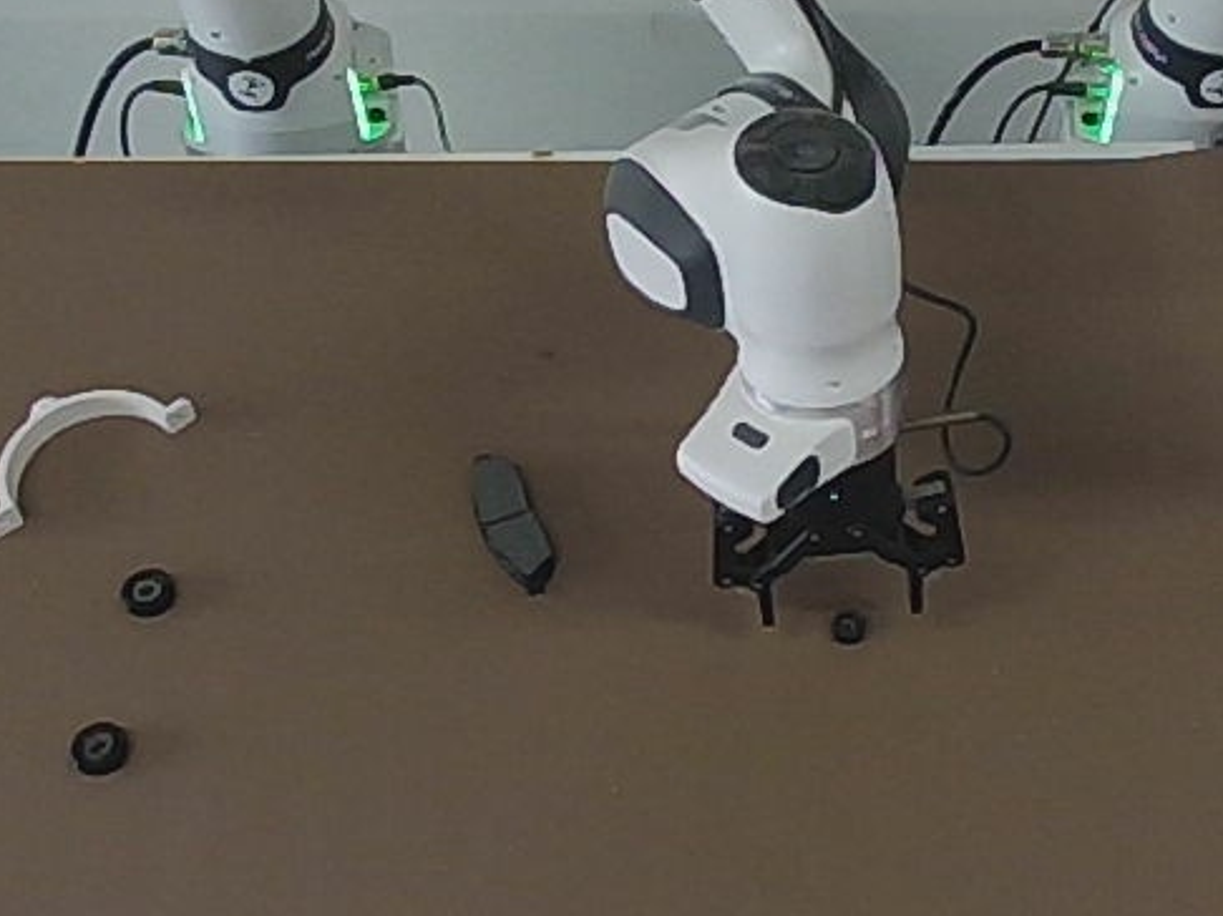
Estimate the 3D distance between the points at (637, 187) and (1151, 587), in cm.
45.2
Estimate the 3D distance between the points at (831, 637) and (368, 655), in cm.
29.4
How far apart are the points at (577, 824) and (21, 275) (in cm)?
62.0
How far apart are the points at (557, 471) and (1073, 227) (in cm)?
45.3
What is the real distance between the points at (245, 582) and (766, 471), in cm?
41.0
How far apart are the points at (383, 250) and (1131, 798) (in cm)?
67.5
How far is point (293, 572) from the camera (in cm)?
101.4
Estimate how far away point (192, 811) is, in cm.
91.4
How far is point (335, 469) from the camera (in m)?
1.061
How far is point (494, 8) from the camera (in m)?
1.891
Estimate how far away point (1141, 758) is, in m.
0.945
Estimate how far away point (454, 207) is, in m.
1.209
